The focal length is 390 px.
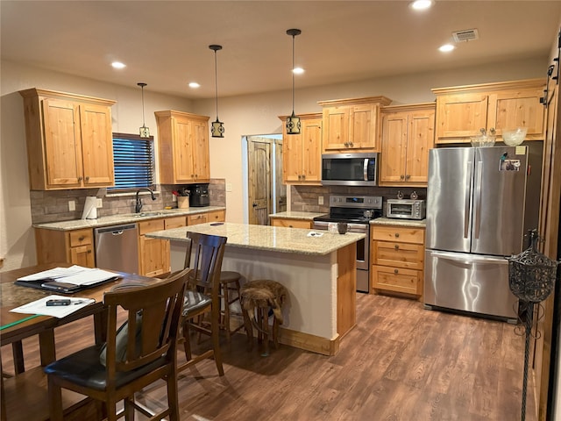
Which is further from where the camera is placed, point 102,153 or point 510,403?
point 102,153

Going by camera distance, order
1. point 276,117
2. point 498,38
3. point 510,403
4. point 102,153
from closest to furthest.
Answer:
point 510,403 → point 498,38 → point 102,153 → point 276,117

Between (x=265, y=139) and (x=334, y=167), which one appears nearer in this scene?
(x=334, y=167)

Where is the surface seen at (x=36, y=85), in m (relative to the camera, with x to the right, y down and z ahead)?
(-2.81, -1.44, 4.45)

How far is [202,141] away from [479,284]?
14.8 ft

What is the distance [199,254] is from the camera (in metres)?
2.99

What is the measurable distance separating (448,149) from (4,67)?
4761 millimetres

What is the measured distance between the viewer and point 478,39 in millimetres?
3539

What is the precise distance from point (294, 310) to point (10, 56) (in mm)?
3877

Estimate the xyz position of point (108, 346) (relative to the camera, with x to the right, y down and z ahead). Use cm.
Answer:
(-74, 58, 167)

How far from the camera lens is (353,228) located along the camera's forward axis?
187 inches

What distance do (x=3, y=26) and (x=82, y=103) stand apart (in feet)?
4.80

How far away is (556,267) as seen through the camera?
6.07 ft

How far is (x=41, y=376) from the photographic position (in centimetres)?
214

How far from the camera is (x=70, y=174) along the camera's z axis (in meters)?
4.51

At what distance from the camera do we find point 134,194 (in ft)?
18.6

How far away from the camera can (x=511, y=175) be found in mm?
3713

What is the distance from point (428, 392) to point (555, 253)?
1.25 metres

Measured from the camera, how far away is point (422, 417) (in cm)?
238

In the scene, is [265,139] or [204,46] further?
[265,139]

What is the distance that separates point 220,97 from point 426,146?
3.41 m

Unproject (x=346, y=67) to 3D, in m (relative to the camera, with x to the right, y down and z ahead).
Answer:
(0.78, -1.68, 4.53)

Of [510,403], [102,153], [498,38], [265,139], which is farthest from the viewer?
[265,139]
